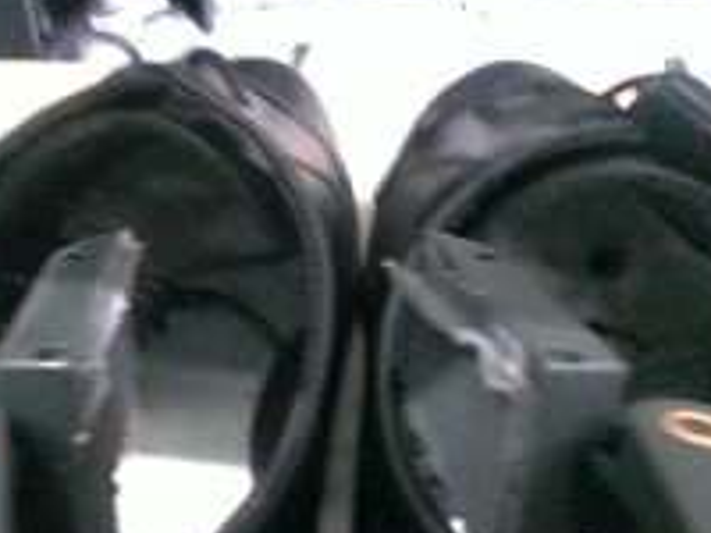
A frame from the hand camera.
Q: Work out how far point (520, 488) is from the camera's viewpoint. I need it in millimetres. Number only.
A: 80
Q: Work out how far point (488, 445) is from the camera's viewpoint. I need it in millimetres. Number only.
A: 84
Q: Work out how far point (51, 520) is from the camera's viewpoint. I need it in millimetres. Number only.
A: 70
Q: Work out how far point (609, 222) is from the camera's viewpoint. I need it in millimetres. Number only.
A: 176
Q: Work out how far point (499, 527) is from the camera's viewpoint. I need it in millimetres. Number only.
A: 81
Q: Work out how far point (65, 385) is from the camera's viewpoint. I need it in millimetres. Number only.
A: 70
